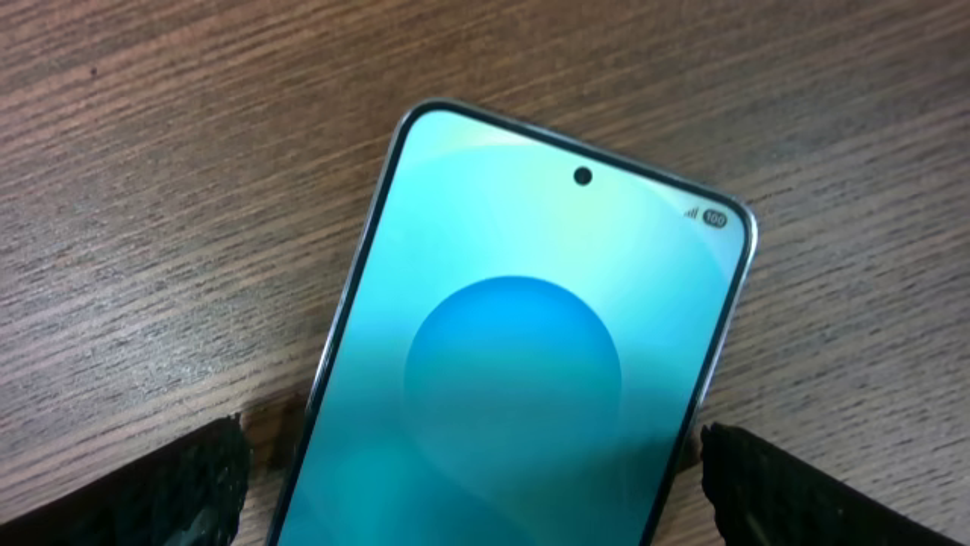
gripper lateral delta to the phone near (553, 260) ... 0.5 inches right
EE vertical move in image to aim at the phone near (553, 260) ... Up
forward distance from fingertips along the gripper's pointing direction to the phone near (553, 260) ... 0.6 inches
